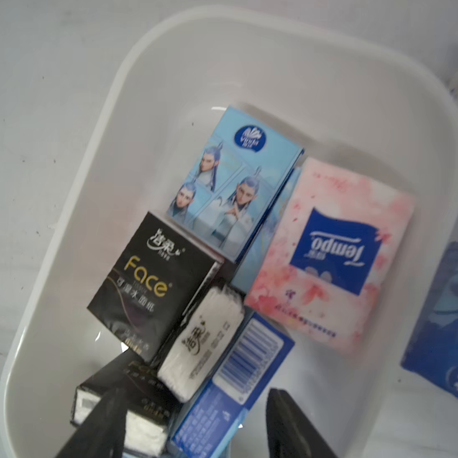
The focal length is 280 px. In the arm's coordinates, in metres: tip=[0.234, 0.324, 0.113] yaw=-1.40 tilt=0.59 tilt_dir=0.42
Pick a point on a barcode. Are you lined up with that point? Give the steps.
Barcode: at (235, 376)
Where the gripper would land: (211, 373)
Error right in the picture ≈ 0.011 m
Error up in the picture ≈ -0.003 m
Picture right, in the arm's axes = (cos(yaw), sin(yaw)) = (cos(-1.40), sin(-1.40)) = (0.170, -0.985)
Picture up, in the arm's axes = (-sin(yaw), cos(yaw)) = (0.985, 0.170)
Move = error right × picture right + error up × picture up = 0.011 × (0.170, -0.985) + (-0.003) × (0.985, 0.170) = (-0.001, -0.011) m
New position = tip + move = (0.234, 0.324) + (-0.001, -0.011) = (0.233, 0.313) m
Length of the move = √((-0.001)² + (-0.011)²) = 0.011 m
Lined up (within 0.02 m)? 0.011 < 0.02, so yes
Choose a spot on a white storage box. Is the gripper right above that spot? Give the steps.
White storage box: at (282, 55)
Where the gripper would land: (211, 373)
Error right in the picture ≈ 0.036 m
Error up in the picture ≈ 0.144 m
Picture right, in the arm's axes = (cos(yaw), sin(yaw)) = (cos(-1.40), sin(-1.40)) = (0.170, -0.985)
Picture up, in the arm's axes = (-sin(yaw), cos(yaw)) = (0.985, 0.170)
Move = error right × picture right + error up × picture up = 0.036 × (0.170, -0.985) + 0.144 × (0.985, 0.170) = (0.148, -0.011) m
New position = tip + move = (0.234, 0.324) + (0.148, -0.011) = (0.382, 0.313) m
Length of the move = √(0.148² + (-0.011)²) = 0.148 m
Lined up (within 0.02 m)? 0.148 ≥ 0.02, so no
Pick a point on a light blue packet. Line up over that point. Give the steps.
Light blue packet: at (233, 180)
Where the gripper would land: (211, 373)
Error right in the picture ≈ 0.009 m
Error up in the picture ≈ 0.093 m
Picture right, in the arm's axes = (cos(yaw), sin(yaw)) = (cos(-1.40), sin(-1.40)) = (0.170, -0.985)
Picture up, in the arm's axes = (-sin(yaw), cos(yaw)) = (0.985, 0.170)
Move = error right × picture right + error up × picture up = 0.009 × (0.170, -0.985) + 0.093 × (0.985, 0.170) = (0.093, 0.007) m
New position = tip + move = (0.234, 0.324) + (0.093, 0.007) = (0.327, 0.331) m
Length of the move = √(0.093² + 0.007²) = 0.093 m
Lined up before the move (within 0.02 m)? 0.093 ≥ 0.02, so no
